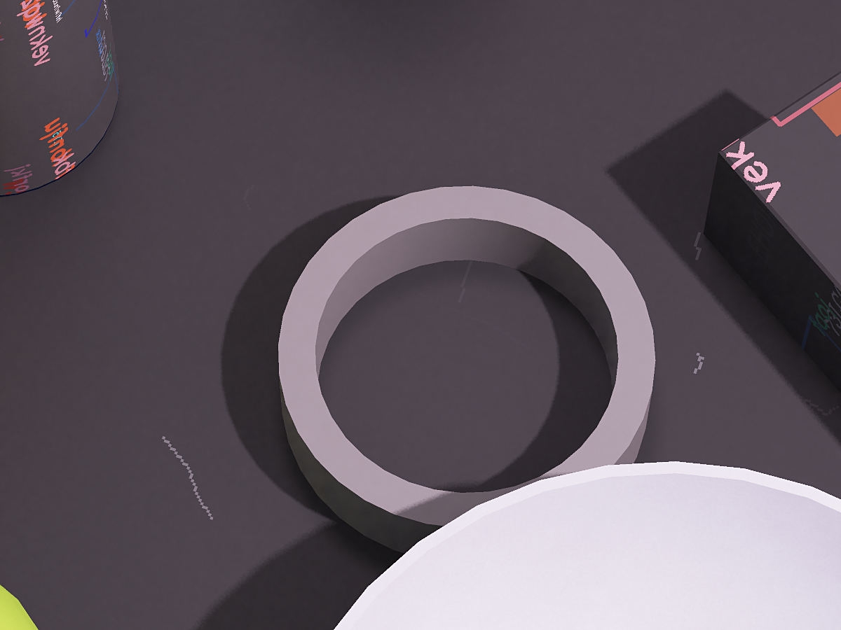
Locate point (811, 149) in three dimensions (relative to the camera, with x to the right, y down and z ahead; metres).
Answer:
(0.098, -0.042, 0.830)

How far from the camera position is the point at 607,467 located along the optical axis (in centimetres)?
77.9

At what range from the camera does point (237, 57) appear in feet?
2.935

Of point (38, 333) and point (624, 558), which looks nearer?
point (624, 558)

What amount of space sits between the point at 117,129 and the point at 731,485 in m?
0.207

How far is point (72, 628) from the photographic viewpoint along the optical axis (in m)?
0.824

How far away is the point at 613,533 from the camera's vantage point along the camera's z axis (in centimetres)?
79.1

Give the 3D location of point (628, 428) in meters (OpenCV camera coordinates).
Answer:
(0.052, 0.028, 0.822)

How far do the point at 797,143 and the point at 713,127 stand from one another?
0.190 ft

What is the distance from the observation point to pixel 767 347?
858 mm

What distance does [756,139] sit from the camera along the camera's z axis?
2.728 ft

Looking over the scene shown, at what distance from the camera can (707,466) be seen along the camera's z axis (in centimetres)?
78.0

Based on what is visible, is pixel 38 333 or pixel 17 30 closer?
pixel 17 30

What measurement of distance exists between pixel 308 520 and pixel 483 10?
0.512 ft

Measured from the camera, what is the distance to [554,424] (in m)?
0.848

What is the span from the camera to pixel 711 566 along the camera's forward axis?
797 millimetres

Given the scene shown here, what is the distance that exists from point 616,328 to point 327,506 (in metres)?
0.086

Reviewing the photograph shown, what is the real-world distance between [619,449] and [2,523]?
0.157 m

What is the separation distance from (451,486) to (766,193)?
4.28 inches

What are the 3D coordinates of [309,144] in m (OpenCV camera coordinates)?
(-0.030, -0.045, 0.883)
